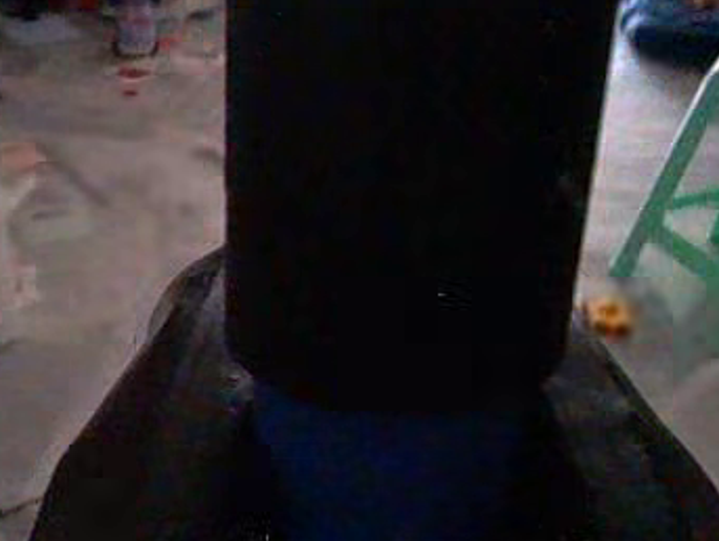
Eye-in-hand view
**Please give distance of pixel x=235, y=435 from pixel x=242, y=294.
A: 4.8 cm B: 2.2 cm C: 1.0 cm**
C: 1.0 cm

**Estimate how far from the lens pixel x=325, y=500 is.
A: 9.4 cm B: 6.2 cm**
B: 6.2 cm

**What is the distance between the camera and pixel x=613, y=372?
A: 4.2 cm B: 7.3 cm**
B: 7.3 cm

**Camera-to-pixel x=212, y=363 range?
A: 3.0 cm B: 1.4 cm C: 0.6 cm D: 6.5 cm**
D: 6.5 cm

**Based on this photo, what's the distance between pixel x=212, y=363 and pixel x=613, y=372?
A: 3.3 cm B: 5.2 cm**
A: 3.3 cm

